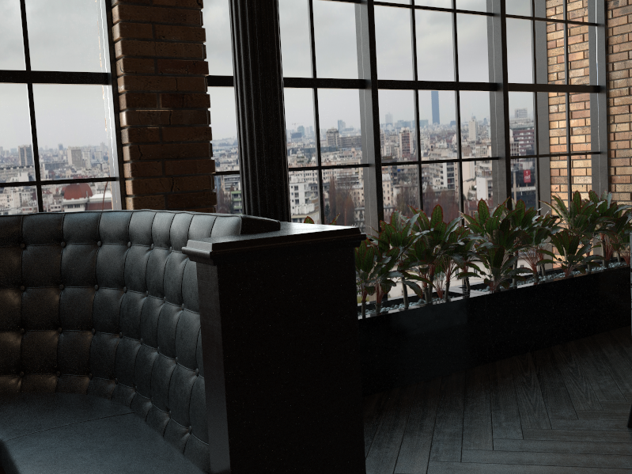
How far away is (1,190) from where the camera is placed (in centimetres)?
352

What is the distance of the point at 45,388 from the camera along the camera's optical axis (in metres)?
2.82

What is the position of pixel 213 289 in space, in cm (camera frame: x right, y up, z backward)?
(-27, -14, -183)

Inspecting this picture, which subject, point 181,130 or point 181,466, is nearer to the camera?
point 181,466

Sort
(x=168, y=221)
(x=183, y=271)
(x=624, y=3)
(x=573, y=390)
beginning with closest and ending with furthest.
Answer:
(x=183, y=271) → (x=168, y=221) → (x=573, y=390) → (x=624, y=3)

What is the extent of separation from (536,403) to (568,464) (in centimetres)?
78

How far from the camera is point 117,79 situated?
3713 millimetres

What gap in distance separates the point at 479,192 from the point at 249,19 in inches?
117

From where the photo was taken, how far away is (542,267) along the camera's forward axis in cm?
523

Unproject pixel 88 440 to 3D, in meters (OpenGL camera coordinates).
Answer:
(-0.72, -0.64, -2.23)

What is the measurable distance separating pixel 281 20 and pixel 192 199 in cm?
130

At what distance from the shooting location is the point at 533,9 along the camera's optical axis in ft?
17.9

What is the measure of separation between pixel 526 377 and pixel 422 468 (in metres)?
1.44

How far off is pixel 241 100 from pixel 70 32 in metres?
1.39

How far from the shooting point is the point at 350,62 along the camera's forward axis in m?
4.59

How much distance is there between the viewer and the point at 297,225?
2202mm

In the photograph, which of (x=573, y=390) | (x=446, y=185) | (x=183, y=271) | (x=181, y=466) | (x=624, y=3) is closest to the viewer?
(x=181, y=466)

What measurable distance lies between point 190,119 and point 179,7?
0.60 meters

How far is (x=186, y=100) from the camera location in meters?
3.79

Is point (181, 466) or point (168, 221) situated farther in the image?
point (168, 221)

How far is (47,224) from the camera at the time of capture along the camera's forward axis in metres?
2.89

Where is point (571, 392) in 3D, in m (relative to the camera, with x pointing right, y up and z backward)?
(1.43, -0.87, -3.94)

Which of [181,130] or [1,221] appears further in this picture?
[181,130]
